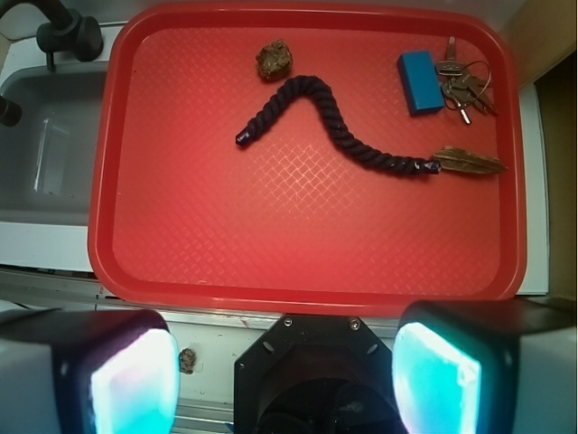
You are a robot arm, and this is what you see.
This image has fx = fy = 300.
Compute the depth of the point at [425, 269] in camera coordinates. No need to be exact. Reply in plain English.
28 cm from the camera.
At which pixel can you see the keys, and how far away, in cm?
[465, 85], 28 cm
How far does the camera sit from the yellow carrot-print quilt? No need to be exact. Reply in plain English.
This image doesn't seem to have a yellow carrot-print quilt in it.
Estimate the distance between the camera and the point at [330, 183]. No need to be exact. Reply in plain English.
Roughly 29 cm from the viewpoint.
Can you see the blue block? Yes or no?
Yes
